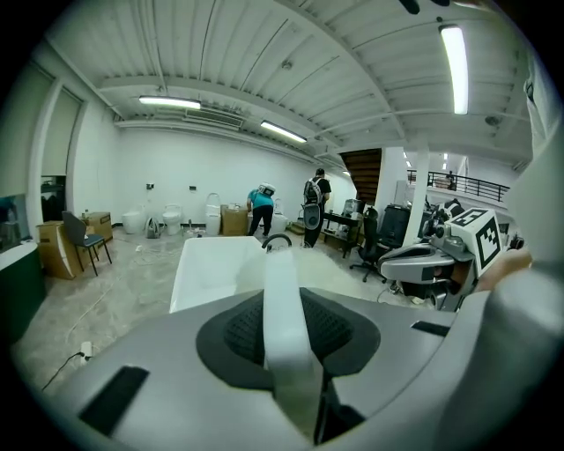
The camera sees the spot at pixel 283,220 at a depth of 12 feet.
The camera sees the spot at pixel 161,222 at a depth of 8 feet.
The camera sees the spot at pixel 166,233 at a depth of 8 feet.
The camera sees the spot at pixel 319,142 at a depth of 11 feet.
